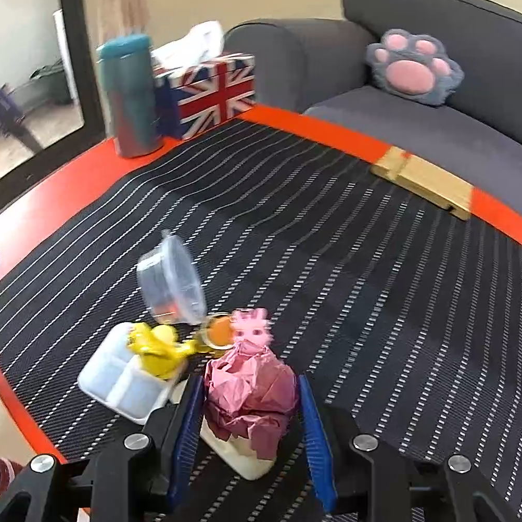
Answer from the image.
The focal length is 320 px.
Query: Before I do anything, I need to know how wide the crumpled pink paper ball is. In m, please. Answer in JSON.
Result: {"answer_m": 0.036}
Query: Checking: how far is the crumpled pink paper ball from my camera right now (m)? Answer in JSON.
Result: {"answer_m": 0.109}
